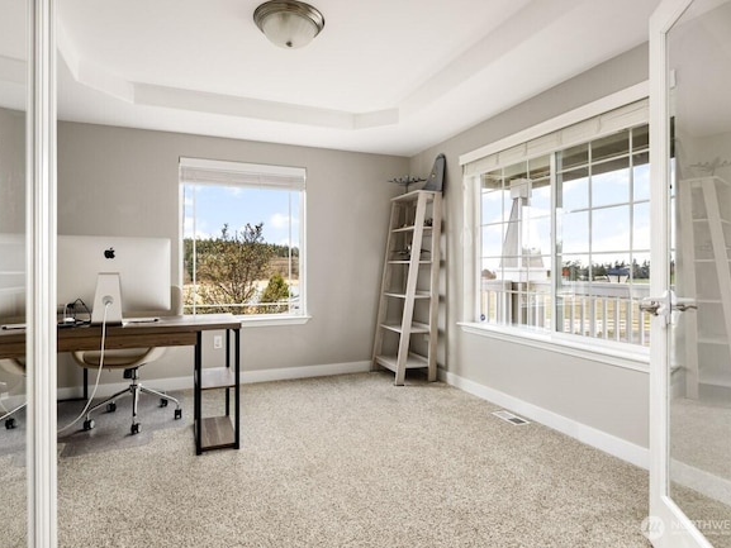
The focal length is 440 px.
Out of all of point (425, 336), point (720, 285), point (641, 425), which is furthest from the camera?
point (425, 336)

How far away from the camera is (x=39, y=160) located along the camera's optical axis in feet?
3.74

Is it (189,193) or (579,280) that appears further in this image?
(189,193)

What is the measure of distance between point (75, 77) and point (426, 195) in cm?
293

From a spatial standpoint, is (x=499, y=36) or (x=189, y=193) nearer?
(x=499, y=36)

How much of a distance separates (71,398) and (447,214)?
3.73m

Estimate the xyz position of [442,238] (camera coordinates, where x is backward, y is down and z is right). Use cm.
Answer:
(-441, -35, 77)

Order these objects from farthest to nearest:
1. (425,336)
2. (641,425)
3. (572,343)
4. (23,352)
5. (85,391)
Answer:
(425,336) > (85,391) > (572,343) > (641,425) > (23,352)

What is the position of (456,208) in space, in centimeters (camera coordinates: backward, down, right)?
(-419, -62, 86)

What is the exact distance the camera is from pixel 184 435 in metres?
2.93

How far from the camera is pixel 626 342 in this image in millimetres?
2743

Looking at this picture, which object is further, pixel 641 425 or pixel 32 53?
pixel 641 425

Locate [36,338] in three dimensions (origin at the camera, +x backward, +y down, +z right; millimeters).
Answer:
(-1121, 166, -845)

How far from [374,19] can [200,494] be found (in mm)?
2724

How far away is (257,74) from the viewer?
3.24 metres

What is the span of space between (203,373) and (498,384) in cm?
230

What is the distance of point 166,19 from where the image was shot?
2511 mm

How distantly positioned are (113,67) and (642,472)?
4210 millimetres

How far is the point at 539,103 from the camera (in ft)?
10.5

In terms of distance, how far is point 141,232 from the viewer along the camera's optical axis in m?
3.97

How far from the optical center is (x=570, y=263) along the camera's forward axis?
10.2 ft

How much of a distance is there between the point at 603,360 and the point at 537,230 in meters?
1.11

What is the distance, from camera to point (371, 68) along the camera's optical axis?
10.5 ft
